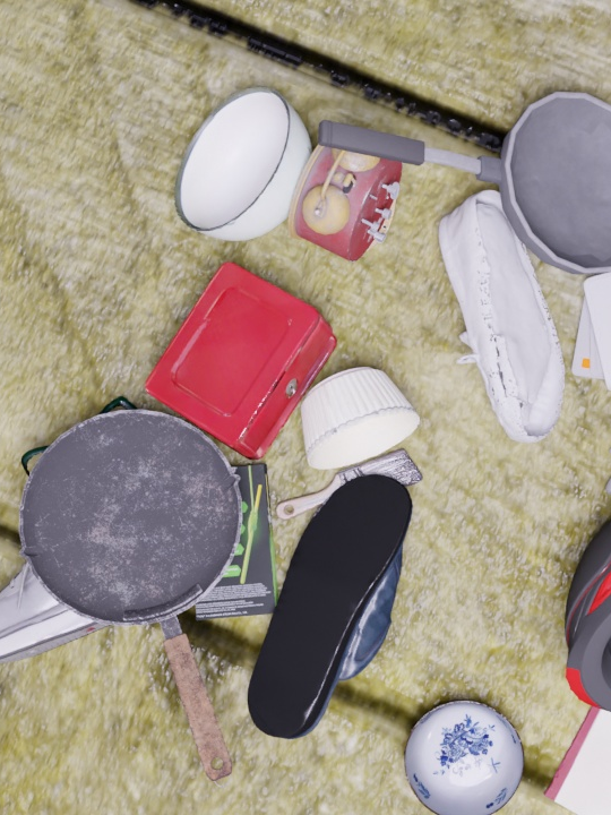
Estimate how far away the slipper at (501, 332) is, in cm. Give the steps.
Edges: (458, 206), (543, 437)
Actual size parallel to the image plane ≈ 24.0 cm
Size in the image = √((543 − 458)² + (437 − 206)²) = 246 px
Focal length ≈ 1040 px
Depth = focal length × actual size ÷ size in the image = 1040 × 24.0 ÷ 246 = 101.5 cm
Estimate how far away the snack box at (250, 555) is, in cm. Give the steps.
Edges: (237, 465), (245, 616)
Actual size parallel to the image plane ≈ 15.1 cm
Size in the image = √((245 − 237)² + (616 − 465)²) = 151 px
Depth = focal length × actual size ÷ size in the image = 1040 × 15.1 ÷ 151 = 104.0 cm
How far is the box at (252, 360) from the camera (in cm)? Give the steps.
Edges: (289, 293), (200, 429)
Actual size parallel to the image plane ≈ 15.8 cm
Size in the image = √((289 − 200)² + (429 − 293)²) = 163 px
Depth = focal length × actual size ÷ size in the image = 1040 × 15.8 ÷ 163 = 100.8 cm
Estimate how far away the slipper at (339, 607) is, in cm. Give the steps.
Edges: (379, 475), (289, 738)
Actual size parallel to the image plane ≈ 27.1 cm
Size in the image = √((379 − 289)² + (738 − 475)²) = 278 px
Depth = focal length × actual size ÷ size in the image = 1040 × 27.1 ÷ 278 = 101.4 cm
